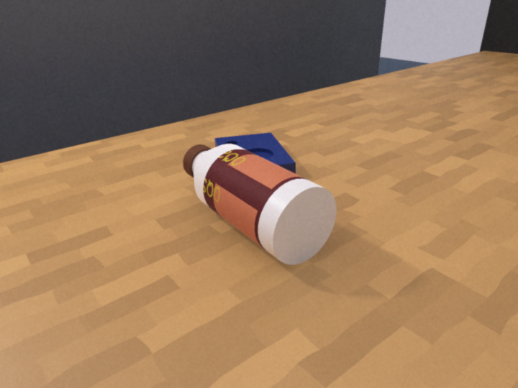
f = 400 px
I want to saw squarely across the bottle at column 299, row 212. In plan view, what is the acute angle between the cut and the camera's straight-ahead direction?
53 degrees.
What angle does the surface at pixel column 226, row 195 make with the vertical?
20 degrees.
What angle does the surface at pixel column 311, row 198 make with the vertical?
0 degrees.
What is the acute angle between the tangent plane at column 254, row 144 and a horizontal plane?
1 degree.
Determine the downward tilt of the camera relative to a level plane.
28 degrees.
